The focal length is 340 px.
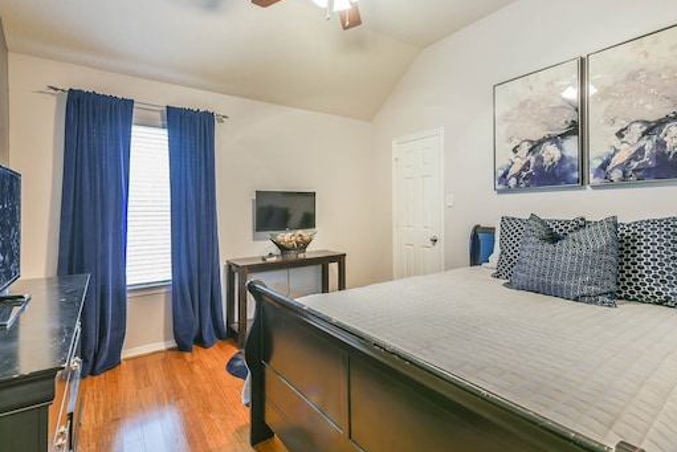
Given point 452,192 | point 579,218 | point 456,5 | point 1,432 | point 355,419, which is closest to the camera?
point 1,432

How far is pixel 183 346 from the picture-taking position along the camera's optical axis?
10.1ft

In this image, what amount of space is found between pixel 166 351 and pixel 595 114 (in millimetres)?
3959

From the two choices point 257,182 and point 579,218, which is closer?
point 579,218

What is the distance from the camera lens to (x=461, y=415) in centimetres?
90

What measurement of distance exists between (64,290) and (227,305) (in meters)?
1.72

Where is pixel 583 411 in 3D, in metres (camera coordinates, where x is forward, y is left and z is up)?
(0.91, -0.62, -0.47)

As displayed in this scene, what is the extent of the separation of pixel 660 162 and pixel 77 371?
3.61 metres

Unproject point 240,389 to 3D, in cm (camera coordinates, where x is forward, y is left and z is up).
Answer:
(250, 71, -116)

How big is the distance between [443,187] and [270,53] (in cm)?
217

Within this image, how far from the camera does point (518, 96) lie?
287cm

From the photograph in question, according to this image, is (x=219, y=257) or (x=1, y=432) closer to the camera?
(x=1, y=432)

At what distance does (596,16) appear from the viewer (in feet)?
7.94

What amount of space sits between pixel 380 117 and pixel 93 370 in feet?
12.9

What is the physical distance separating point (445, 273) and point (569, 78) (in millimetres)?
1741

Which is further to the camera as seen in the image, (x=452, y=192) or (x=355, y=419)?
(x=452, y=192)

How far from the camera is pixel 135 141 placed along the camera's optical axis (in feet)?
9.70

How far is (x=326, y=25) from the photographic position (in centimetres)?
307

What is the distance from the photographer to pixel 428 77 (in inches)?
144

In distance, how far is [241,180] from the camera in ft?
11.5

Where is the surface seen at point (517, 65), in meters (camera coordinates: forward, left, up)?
(2.90, -1.53, 1.39)

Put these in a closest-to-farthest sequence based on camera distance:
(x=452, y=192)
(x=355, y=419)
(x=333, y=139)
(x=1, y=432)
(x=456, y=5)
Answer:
(x=1, y=432) → (x=355, y=419) → (x=456, y=5) → (x=452, y=192) → (x=333, y=139)

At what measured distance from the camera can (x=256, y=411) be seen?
75.9 inches
